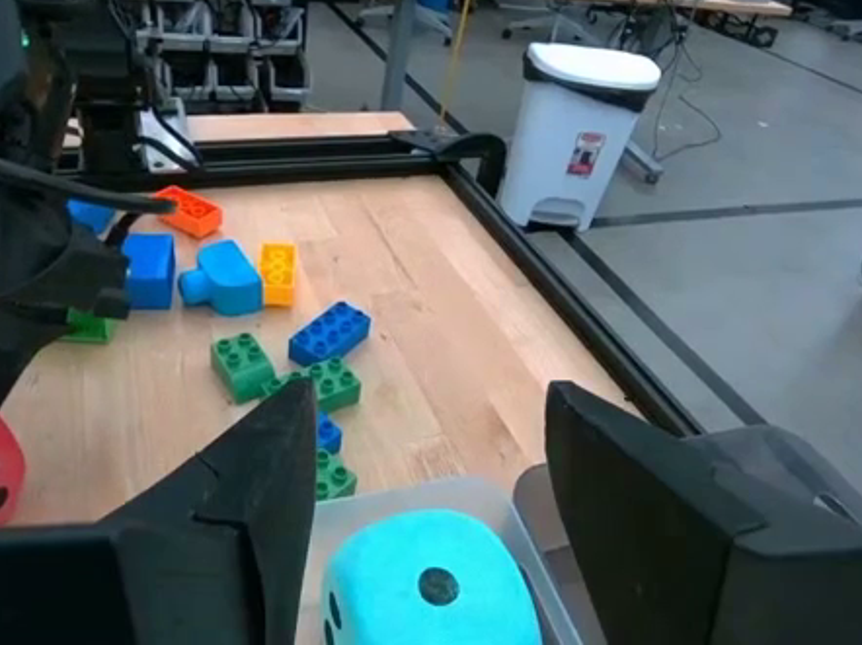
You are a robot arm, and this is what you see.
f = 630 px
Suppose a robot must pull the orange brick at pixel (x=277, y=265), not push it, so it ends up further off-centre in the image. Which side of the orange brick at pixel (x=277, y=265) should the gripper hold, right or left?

left

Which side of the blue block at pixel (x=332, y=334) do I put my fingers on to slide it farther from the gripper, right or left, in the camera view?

right

